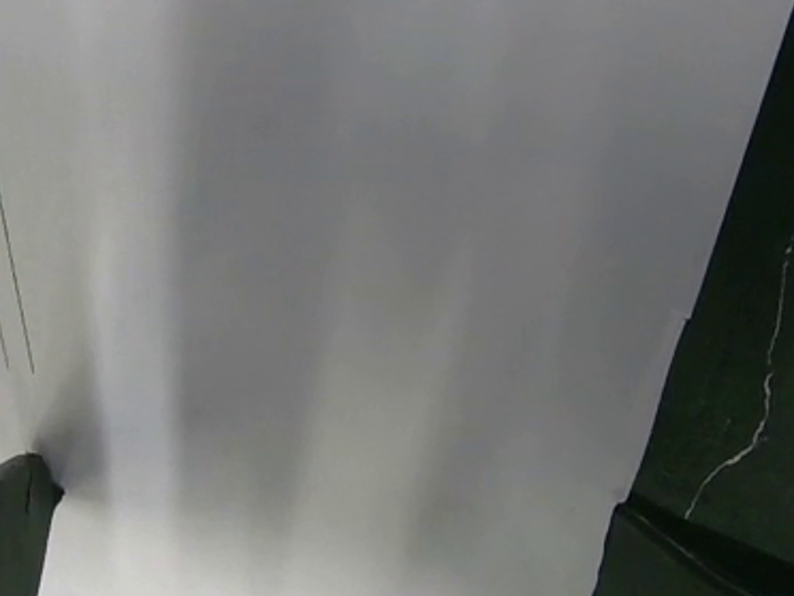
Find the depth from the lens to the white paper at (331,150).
12.2 cm

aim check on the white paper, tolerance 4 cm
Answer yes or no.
No

